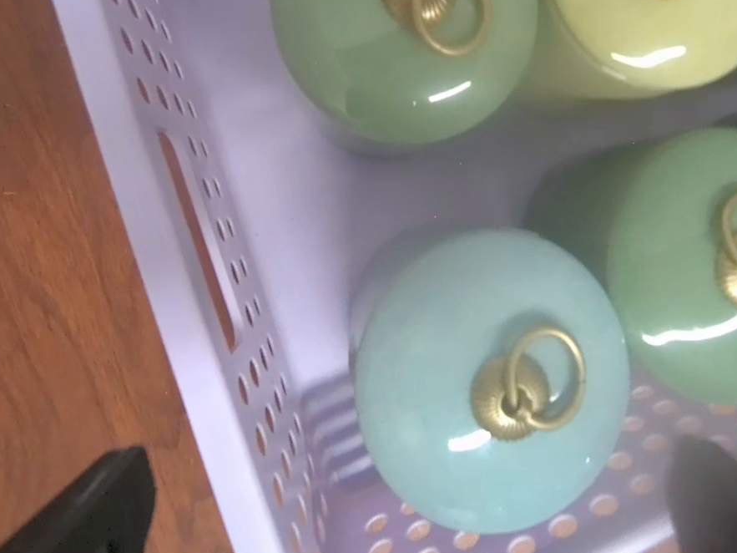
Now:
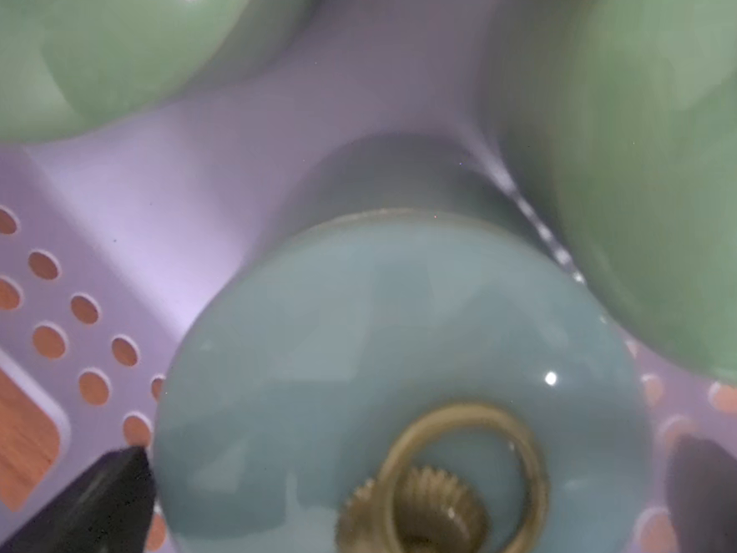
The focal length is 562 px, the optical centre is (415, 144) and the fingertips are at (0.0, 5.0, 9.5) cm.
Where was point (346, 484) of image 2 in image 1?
[486, 355]
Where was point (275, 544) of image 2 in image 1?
[439, 380]
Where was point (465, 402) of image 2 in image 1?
[553, 328]
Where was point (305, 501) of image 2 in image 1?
[455, 368]
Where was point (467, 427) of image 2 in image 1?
[552, 340]
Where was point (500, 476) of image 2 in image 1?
[561, 371]
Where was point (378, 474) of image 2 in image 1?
[506, 353]
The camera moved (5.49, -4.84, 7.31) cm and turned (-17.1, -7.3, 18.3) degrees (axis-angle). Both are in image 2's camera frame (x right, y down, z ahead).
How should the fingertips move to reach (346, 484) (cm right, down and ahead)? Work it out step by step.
In image 1: (486, 355)
Lens distortion: small
Corrected for the turn = (486, 355) rotated by (17.1, 7.3, -18.3) degrees = (589, 141)
Disparity in y = 141 − 484 = -343 px
Pixels from centre = 141 − 144 = -3 px
Depth = (focal length × move down − pixels from centre × move ahead) / disparity = (562 × (-4.84) − (-3) × 7.31) / (-343) = (-2720.08 − (-21.93)) / (-343) = -2698.15 / (-343) = 7.9 cm
Right of the camera ≈ -1.0 cm
Down from the camera ≈ 4.5 cm
Offset = (right, down, depth) − fingertips = (-1.0, 4.5, 7.9) − (0.0, 5.0, 9.5) = (-1.0, -0.5, -1.6) cm
Between the fingers? maybe
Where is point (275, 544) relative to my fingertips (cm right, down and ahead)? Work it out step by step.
In image 1: (439, 380)
Lens distortion: small
Corrected for the turn = (439, 380) rotated by (17.1, 7.3, -18.3) degrees = (550, 176)
Disparity in y = 176 − 544 = -368 px
Pixels from centre = 176 − 144 = 32 px
Depth = (focal length × move down − pixels from centre × move ahead) / disparity = (562 × (-4.84) − 32 × 7.31) / (-368) = (-2720.08 − 233.92) / (-368) = -2954 / (-368) = 8.0 cm
Right of the camera ≈ -2.0 cm
Down from the camera ≈ 5.3 cm
Offset = (right, down, depth) − fingertips = (-2.0, 5.3, 8.0) − (0.0, 5.0, 9.5) = (-2.0, 0.3, -1.5) cm
Between the fingers? maybe
